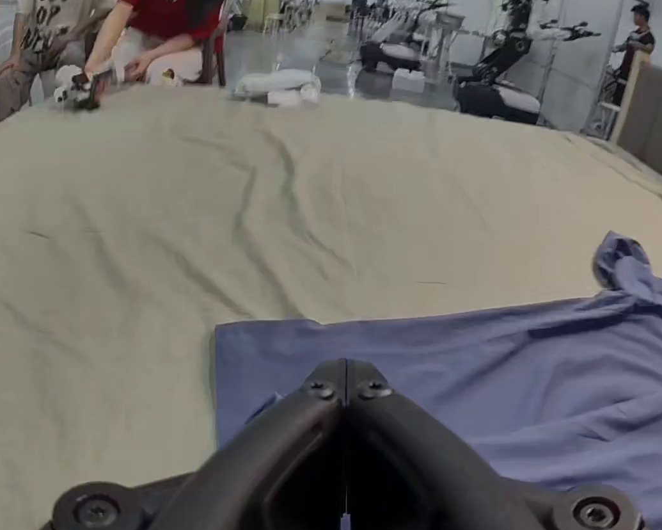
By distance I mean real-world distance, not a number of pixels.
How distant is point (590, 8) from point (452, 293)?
11.017 feet

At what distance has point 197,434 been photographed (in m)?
0.23

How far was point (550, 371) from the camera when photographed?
0.992 feet

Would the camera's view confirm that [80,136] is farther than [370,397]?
Yes

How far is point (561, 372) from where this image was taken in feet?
0.99

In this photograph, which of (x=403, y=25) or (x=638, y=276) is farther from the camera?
(x=403, y=25)

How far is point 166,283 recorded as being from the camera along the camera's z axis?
1.122 feet

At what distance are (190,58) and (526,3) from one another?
2.39 meters

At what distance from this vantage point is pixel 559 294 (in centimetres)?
39.1

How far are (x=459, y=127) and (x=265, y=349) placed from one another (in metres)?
0.82

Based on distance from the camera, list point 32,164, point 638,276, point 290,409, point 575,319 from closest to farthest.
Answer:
point 290,409 → point 575,319 → point 638,276 → point 32,164

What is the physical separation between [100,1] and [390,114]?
1386 millimetres

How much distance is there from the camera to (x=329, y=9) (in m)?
5.48

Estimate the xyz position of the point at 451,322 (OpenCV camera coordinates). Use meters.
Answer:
(0.117, 0.059, 0.344)

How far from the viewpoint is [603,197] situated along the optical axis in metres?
0.64

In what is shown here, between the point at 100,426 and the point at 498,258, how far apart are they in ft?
1.51

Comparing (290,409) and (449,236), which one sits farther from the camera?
(449,236)

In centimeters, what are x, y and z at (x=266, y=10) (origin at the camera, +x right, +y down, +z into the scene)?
(-126.2, -462.3, 549.4)

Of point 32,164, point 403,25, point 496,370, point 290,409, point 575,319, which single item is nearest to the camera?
point 290,409

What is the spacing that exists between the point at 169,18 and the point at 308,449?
146.8cm

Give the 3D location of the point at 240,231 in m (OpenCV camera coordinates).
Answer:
(-0.108, -0.038, 0.421)

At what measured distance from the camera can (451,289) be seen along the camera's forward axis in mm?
383

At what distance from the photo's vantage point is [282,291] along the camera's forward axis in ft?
1.17
